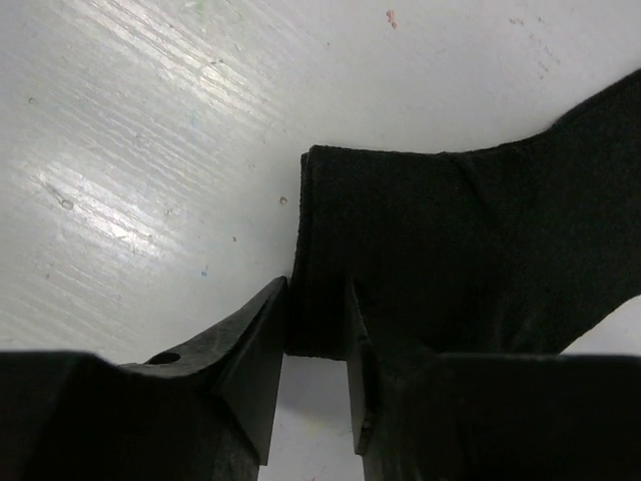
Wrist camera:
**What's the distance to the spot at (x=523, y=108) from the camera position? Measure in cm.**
15 cm

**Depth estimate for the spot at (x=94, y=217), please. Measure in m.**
0.14 m

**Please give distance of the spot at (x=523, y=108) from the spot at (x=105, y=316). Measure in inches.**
7 in

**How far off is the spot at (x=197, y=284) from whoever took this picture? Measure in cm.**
15 cm

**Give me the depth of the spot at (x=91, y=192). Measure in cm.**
14 cm

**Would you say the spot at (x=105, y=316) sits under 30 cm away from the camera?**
Yes

